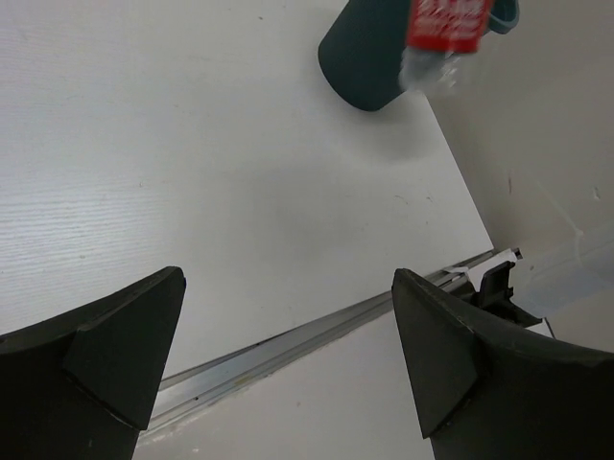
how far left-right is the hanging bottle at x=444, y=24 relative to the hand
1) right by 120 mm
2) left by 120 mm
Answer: 1)
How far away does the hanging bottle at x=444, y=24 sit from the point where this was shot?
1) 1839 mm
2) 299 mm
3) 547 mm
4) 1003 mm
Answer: 2)
